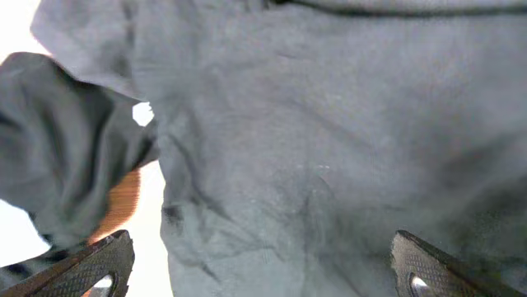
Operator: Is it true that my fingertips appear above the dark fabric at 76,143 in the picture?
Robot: no
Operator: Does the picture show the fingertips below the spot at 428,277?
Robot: no
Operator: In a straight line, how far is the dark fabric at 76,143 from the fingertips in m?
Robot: 0.188 m
